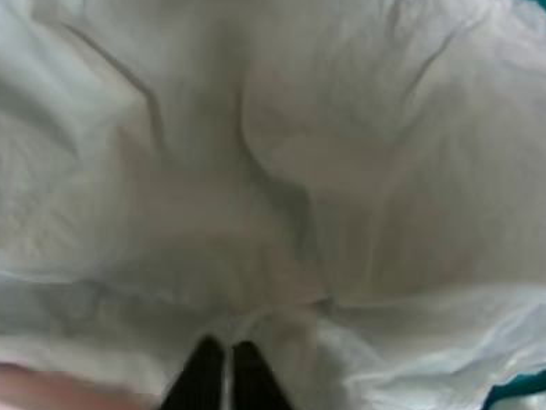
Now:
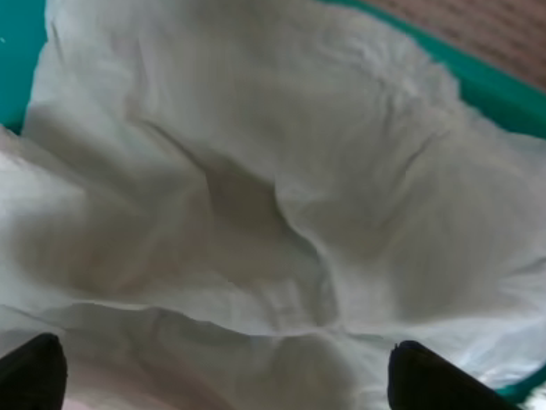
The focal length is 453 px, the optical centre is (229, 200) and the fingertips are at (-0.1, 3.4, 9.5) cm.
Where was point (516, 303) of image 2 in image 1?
out of view
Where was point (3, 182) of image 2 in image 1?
out of view
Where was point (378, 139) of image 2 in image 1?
[382, 36]
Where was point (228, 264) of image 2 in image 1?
[175, 219]
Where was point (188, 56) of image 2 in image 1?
out of view
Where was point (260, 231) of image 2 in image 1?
[220, 173]
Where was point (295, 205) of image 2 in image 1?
[265, 133]
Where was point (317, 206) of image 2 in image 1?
[295, 134]
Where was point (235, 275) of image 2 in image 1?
[183, 234]
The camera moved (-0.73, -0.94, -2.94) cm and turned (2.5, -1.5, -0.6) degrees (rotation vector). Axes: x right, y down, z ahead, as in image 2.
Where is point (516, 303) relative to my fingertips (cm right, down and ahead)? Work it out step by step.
Same point in image 1: out of view, so can't triangulate
Depth ≈ 10.8 cm
Right of the camera = (x - centre x) × depth / focal length = (516 - 229) × 10.8 / 453 = 6.8 cm
Down from the camera = (y - centre y) × depth / focal length = (303 - 200) × 10.8 / 453 = 2.5 cm
From the fingertips = (right, down, depth) - fingertips = (6.8, 2.5, 10.8) - (-0.1, 3.4, 9.5) = (6.9, -0.9, 1.3) cm
Between the fingers? no
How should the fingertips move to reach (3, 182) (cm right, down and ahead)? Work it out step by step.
Same point in image 1: out of view, so can't triangulate
Depth ≈ 10.3 cm
Right of the camera = (x - centre x) × depth / focal length = (3 - 229) × 10.3 / 453 = -5.1 cm
Down from the camera = (y - centre y) × depth / focal length = (182 - 200) × 10.3 / 453 = -0.4 cm
From the fingertips = (right, down, depth) - fingertips = (-5.1, -0.4, 10.3) - (-0.1, 3.4, 9.5) = (-5.0, -3.8, 0.8) cm
Between the fingers? no
